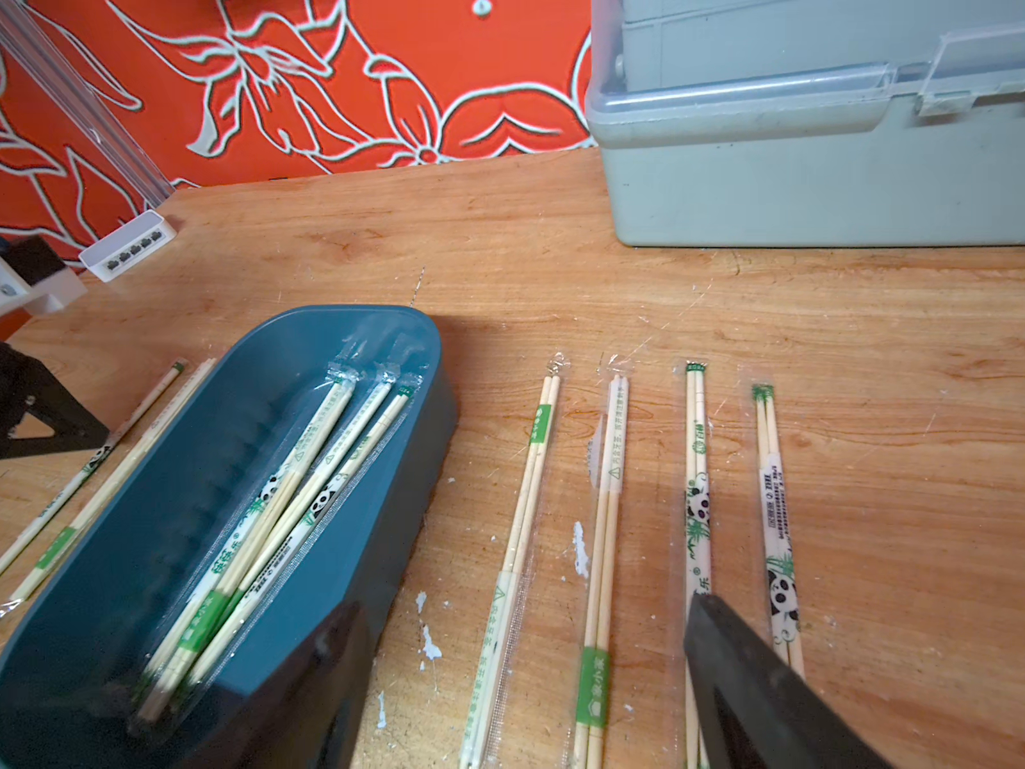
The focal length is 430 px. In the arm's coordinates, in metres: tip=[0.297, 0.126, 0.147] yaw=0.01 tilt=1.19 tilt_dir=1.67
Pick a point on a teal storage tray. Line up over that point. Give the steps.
Teal storage tray: at (51, 719)
Where the gripper would land: (590, 698)
Offset right in the picture ≈ -0.255 m
Offset up in the picture ≈ -0.007 m
Picture right, in the arm's axes = (cos(yaw), sin(yaw)) = (cos(0.01), sin(0.01)) = (1.000, 0.010)
Picture up, in the arm's axes = (-sin(yaw), cos(yaw)) = (-0.010, 1.000)
Move = offset right × picture right + offset up × picture up = -0.255 × (1.000, 0.010) + (-0.007) × (-0.010, 1.000) = (-0.255, -0.010) m
Target = tip + move = (0.297, 0.126) + (-0.255, -0.010) = (0.042, 0.116) m
Length of the move = √((-0.255)² + (-0.010)²) = 0.255 m
Already lined up (within 0.02 m)? 0.255 ≥ 0.02, so no
